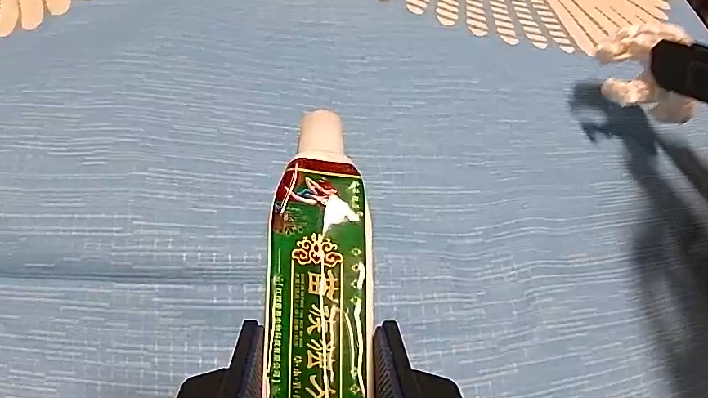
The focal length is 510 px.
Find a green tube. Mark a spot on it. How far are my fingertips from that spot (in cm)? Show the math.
Where the fingertips would meet: at (321, 341), depth ≈ 13.1 cm
Green tube: at (318, 324), depth ≈ 12.0 cm
Forward = object depth - fingertip depth = 12.0 - 13.1 = -1.1 cm
Right of the fingertips ≈ -0.1 cm
Down from the fingertips ≈ -0.7 cm
Distance = sqrt(forward^2 + right^2 + down^2) = sqrt((-1.1)^2 + (-0.1)^2 + (-0.7)^2) = 1.3 cm
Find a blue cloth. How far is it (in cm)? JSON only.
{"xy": [36, 249], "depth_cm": 12.9}
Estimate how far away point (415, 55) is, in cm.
19.2
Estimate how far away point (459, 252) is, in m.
0.143
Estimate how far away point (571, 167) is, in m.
0.167
